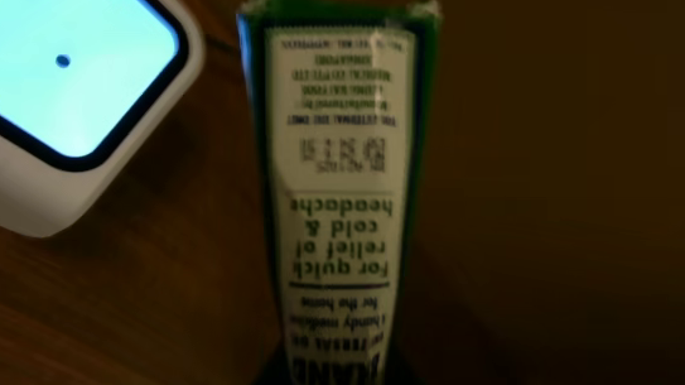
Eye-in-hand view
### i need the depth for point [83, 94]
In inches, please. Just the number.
6.6

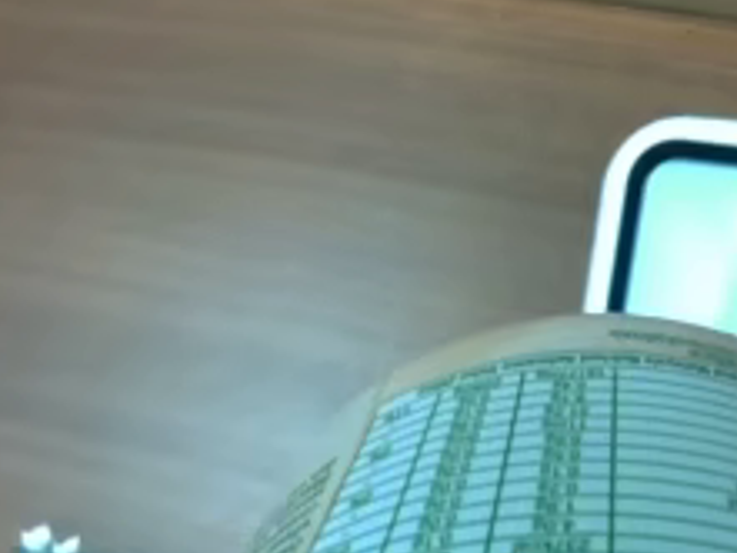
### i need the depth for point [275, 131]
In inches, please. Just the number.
19.9

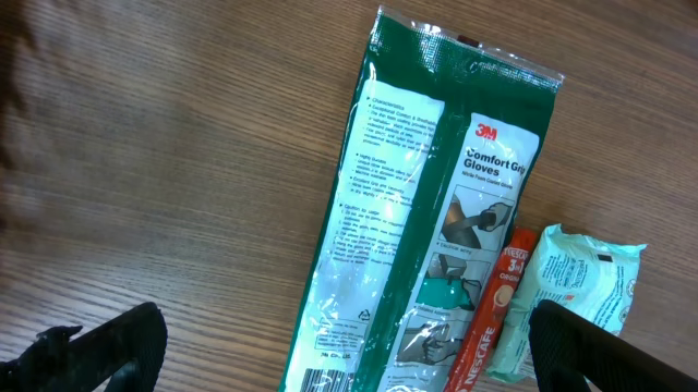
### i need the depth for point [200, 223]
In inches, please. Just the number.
9.2

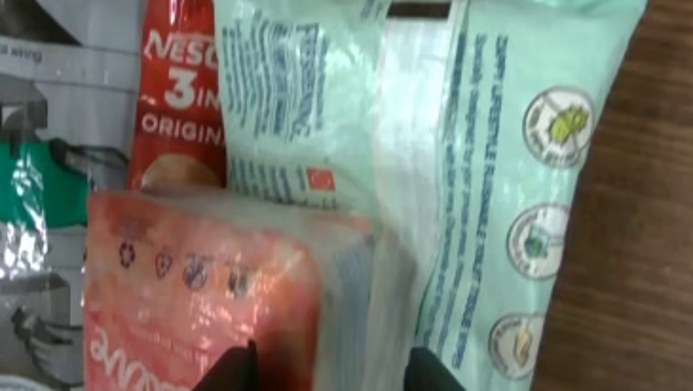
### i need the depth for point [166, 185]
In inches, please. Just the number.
5.3

